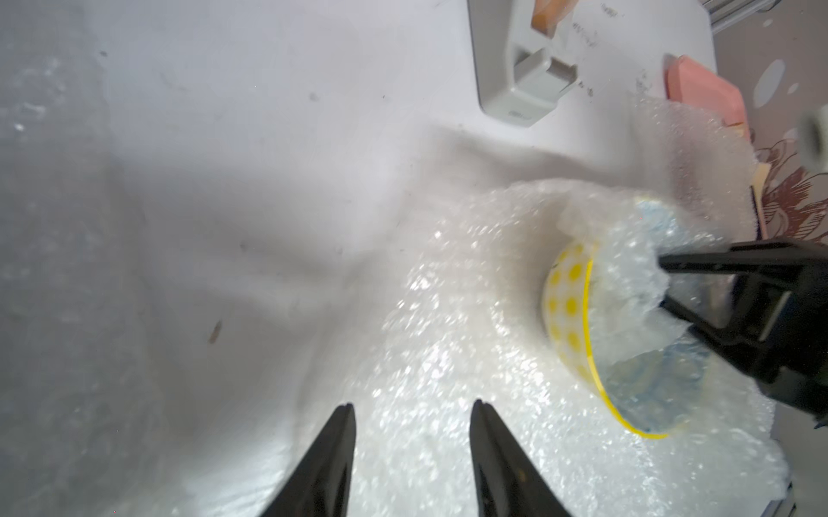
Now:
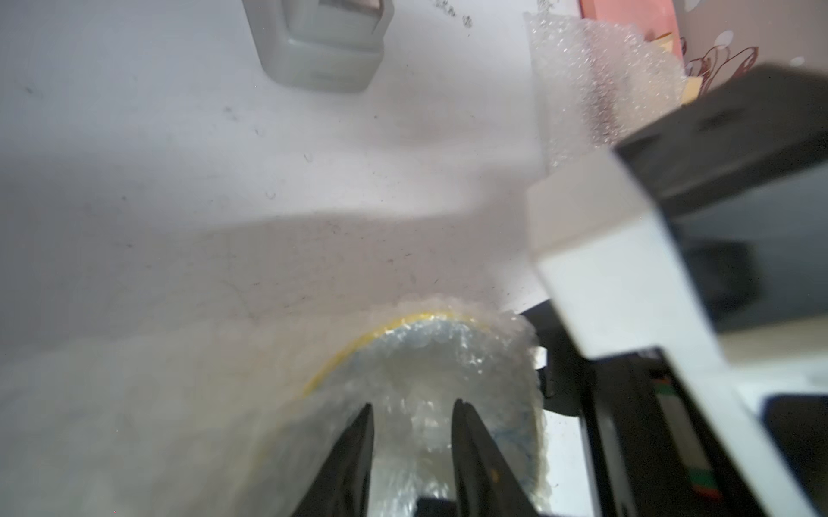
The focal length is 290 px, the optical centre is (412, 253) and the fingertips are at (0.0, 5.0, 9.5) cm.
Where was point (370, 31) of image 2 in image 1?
[560, 90]
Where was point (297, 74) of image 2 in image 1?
[502, 111]
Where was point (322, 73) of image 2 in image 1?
[516, 112]
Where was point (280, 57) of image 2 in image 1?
[498, 100]
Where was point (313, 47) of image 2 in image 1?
[523, 95]
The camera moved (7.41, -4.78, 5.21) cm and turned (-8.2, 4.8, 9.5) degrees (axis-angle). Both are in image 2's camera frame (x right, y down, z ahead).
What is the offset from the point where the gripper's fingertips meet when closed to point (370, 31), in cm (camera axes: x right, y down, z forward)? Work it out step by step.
In image 1: (560, 90)
Lens distortion: small
With the camera's turn undone = (560, 90) rotated by (8.2, -4.8, -9.5) degrees = (510, 15)
Disparity in x = 510 - 370 = 140 px
Pixels from centre = 510 - 412 = 98 px
Depth = (focal length · move right - pixels from centre · move ahead) / disparity = (290 · 7.41 - 98 · 5.21) / 140 = (2148.9 - 510.58) / 140 = 1638.32 / 140 = 11.7 cm
Right of the camera ≈ -1.7 cm
Down from the camera ≈ -8.4 cm
From the fingertips = (right, down, depth) - fingertips = (-1.7, -8.4, 11.7) - (0.0, 5.0, 9.5) = (-1.7, -13.4, 2.2) cm
Between the fingers? no
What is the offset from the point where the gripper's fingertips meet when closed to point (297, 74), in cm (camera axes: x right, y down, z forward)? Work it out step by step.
In image 1: (502, 111)
Lens distortion: small
With the camera's turn undone = (502, 111) rotated by (8.2, -4.8, -9.5) degrees = (453, 47)
Disparity in x = 453 - 297 = 156 px
Pixels from centre = 453 - 412 = 41 px
Depth = (focal length · move right - pixels from centre · move ahead) / disparity = (290 · 7.41 - 41 · 5.21) / 156 = (2148.9 - 213.61) / 156 = 1935.29 / 156 = 12.4 cm
Right of the camera ≈ -4.9 cm
Down from the camera ≈ -7.2 cm
From the fingertips = (right, down, depth) - fingertips = (-4.9, -7.2, 12.4) - (0.0, 5.0, 9.5) = (-4.9, -12.2, 2.9) cm
Between the fingers? no
